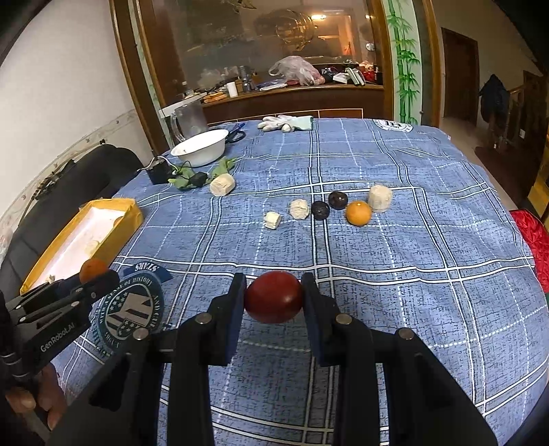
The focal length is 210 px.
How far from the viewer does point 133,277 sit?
247mm

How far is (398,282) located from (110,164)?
4.645 feet

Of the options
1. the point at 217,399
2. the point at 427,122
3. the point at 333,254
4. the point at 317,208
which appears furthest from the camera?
the point at 427,122

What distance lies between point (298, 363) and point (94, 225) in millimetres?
511

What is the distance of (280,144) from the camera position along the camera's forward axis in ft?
1.566

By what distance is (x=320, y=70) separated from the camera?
0.772 meters

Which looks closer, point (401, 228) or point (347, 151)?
point (401, 228)

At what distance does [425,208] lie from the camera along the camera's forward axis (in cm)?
24.2

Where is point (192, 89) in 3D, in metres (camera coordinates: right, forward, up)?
(-0.509, 1.079, 0.877)

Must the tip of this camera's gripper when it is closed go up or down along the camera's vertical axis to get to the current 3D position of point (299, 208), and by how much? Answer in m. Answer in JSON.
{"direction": "up", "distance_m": 0.060}

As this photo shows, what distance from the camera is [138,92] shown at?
100.0cm

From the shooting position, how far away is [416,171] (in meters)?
0.300

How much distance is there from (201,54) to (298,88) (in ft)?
2.350

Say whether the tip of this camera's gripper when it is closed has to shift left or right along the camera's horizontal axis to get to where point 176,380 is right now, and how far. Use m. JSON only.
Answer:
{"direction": "left", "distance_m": 0.030}

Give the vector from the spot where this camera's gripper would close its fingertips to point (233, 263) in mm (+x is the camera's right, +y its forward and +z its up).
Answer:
(-45, 109, -6)

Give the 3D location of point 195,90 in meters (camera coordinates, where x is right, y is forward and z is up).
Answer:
(-0.482, 1.076, 0.860)

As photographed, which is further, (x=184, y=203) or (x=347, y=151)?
(x=347, y=151)

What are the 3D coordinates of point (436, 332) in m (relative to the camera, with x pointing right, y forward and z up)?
(0.148, 0.129, -0.095)

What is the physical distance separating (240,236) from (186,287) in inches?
3.70

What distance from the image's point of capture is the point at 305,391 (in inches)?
4.95

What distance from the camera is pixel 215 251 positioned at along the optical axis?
259mm

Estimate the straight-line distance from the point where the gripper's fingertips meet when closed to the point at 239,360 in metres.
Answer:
0.088

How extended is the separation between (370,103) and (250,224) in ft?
2.737

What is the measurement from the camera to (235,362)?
0.503ft

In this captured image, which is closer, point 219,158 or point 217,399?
point 217,399

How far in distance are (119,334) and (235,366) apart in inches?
6.10

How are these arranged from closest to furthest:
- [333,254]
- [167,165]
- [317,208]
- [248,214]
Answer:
1. [333,254]
2. [317,208]
3. [248,214]
4. [167,165]
